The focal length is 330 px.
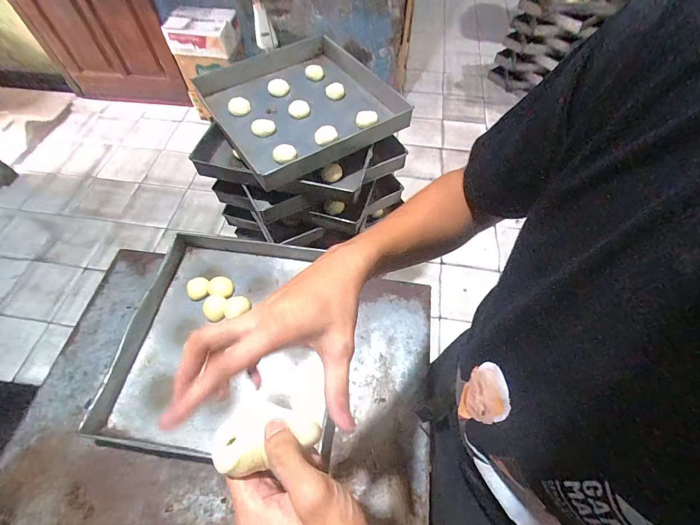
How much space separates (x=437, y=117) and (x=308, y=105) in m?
1.57

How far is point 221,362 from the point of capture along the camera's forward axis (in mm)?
245

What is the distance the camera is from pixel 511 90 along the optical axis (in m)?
2.27

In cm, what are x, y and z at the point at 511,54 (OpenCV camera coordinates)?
(111.8, -144.0, 229.9)

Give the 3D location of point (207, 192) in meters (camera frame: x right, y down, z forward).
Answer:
(-0.794, -0.391, 1.845)

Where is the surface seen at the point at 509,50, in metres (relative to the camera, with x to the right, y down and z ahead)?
(1.108, -1.474, 2.303)

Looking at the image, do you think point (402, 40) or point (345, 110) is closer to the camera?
point (345, 110)

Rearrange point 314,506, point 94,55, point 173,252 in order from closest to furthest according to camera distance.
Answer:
point 314,506
point 173,252
point 94,55

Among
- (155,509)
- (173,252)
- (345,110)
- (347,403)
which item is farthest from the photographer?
(345,110)

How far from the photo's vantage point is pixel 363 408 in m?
0.67

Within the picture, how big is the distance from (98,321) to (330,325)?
752 millimetres

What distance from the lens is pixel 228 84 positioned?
959 mm

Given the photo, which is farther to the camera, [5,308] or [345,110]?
[5,308]

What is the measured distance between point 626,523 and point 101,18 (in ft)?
9.31

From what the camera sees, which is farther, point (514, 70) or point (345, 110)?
point (514, 70)

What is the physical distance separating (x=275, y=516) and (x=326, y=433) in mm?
433

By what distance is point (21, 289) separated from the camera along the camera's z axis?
1551mm

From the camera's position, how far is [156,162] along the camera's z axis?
80.00 inches

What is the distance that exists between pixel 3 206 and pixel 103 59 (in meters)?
1.08

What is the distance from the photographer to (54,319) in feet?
5.21

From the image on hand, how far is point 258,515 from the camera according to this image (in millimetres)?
228

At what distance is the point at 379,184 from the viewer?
97.1 centimetres

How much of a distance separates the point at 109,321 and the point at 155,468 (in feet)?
1.14
